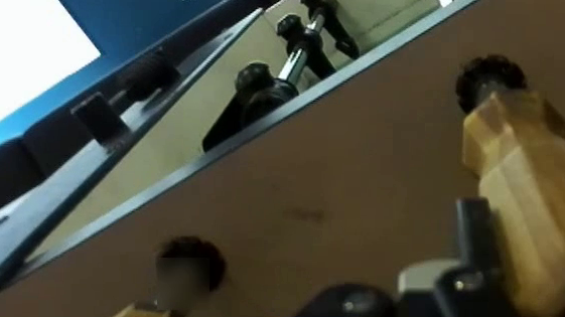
Operator: need distance the spot at pixel 15,53 to the spot at pixel 549,313
Measure in m. Round it. Format: JSON
Robot: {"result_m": 4.32}
Operator: how far away is the spot at pixel 486,34 from the camera in this shot
Measure in m. Round it. Format: JSON
Robot: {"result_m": 0.28}
Operator: Tell me whether the spot at pixel 324,143 is closer to the camera than the spot at pixel 24,265. Format: JSON
Robot: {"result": true}
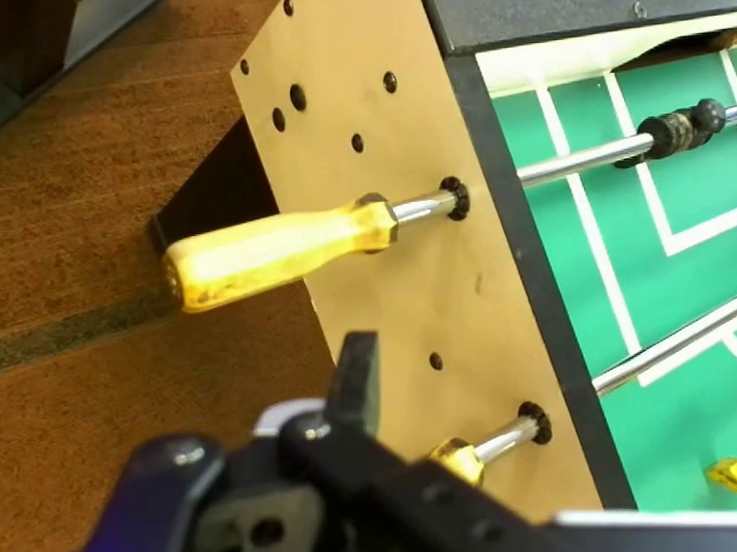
Operator: need distance the spot at pixel 487,550 to the spot at pixel 208,431
Measure in m. Round it. Format: JSON
Robot: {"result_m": 1.25}
Operator: how far away is the spot at pixel 26,312 from the camera in this shot
Measure in m. Round it. Format: JSON
Robot: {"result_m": 1.17}
Operator: Tell me whether the spot at pixel 131,4 is closer to the camera than the spot at pixel 207,241. Format: JSON
Robot: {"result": false}
